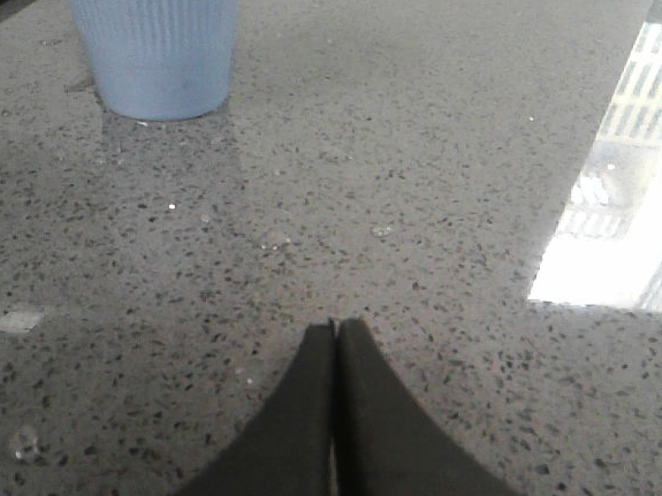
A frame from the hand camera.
Query: How far is the light blue ribbed cup from the end effector fingertips, in cm? Answer in a sentence.
Result: The light blue ribbed cup lies roughly 16.3 centimetres from the fingertips.
